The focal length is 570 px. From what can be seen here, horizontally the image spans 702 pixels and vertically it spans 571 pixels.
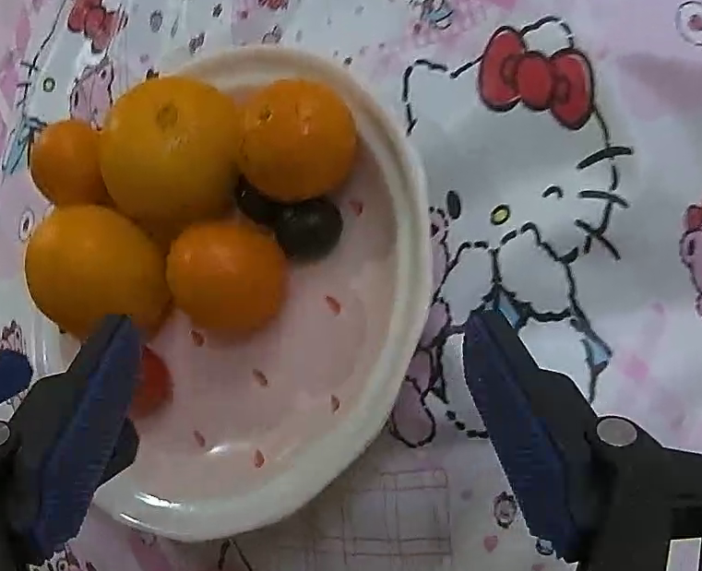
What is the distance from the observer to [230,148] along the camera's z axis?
0.686ft

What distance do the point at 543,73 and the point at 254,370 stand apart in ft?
0.487

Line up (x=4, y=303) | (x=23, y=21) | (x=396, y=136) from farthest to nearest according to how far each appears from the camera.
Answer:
(x=23, y=21) → (x=4, y=303) → (x=396, y=136)

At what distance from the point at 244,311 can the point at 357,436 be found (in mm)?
65

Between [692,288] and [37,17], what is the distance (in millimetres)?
409

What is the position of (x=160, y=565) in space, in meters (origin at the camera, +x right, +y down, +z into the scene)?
(-0.078, 0.125, 0.216)

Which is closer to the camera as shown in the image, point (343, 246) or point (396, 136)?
point (396, 136)

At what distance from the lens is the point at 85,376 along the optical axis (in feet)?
0.301

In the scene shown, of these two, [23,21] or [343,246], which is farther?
[23,21]

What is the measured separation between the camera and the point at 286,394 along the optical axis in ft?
0.671

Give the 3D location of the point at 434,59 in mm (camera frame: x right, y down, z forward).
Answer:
(32, -82, 195)

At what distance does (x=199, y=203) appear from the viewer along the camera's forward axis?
8.34 inches

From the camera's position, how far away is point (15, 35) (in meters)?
0.325

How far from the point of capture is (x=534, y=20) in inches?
6.76

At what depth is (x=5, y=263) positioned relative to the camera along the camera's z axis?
0.922ft

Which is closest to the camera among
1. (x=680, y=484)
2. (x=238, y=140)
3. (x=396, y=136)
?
(x=680, y=484)

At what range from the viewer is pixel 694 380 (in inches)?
5.77

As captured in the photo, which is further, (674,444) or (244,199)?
(244,199)

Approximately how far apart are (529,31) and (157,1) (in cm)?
19.9

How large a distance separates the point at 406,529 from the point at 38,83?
1.041 ft

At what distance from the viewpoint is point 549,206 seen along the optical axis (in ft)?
0.538

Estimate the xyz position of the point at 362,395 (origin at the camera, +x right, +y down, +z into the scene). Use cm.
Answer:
(0.4, 3.4, 17.1)

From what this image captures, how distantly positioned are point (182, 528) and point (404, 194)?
13.6 cm
